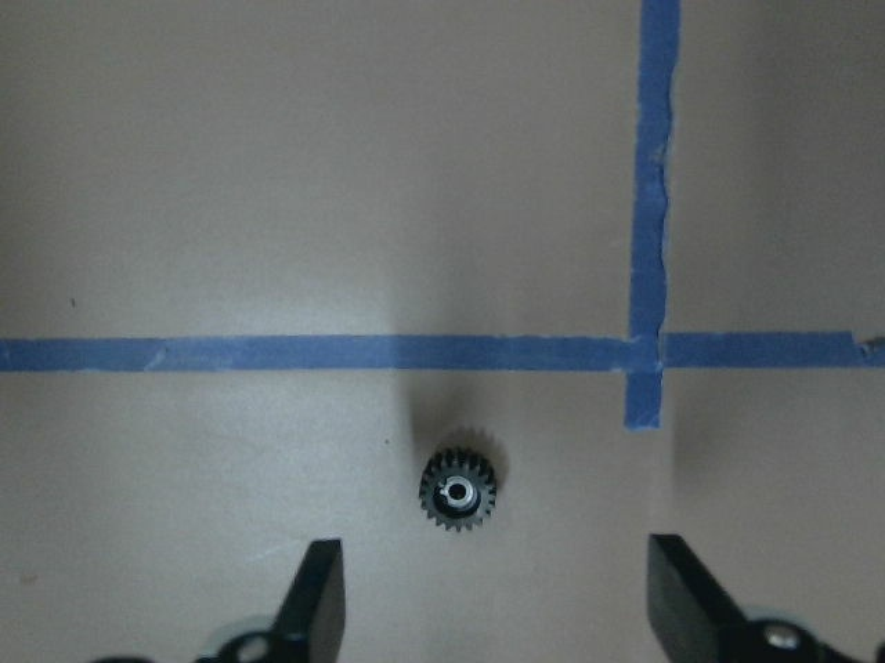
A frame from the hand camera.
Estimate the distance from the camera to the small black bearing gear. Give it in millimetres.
181mm
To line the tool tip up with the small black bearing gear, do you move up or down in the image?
Up
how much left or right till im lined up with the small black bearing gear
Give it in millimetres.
8mm left
